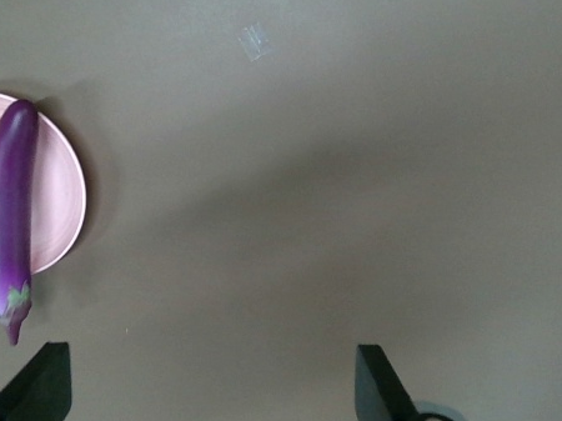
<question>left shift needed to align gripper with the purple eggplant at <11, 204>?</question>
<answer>yes</answer>
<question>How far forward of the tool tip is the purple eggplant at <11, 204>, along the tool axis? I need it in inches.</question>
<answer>11.4 inches</answer>
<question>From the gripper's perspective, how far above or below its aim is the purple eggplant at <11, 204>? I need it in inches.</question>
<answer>up 0.2 inches</answer>
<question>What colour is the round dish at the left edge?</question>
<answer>Pale pink</answer>
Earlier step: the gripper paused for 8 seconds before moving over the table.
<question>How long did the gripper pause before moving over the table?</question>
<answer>It paused for 8 seconds.</answer>
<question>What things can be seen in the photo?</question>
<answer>An eggplant, a plate, gripper fingers and a bit of clear tape</answer>
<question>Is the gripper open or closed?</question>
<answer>The gripper is open, with its two fingers set wide apart.</answer>
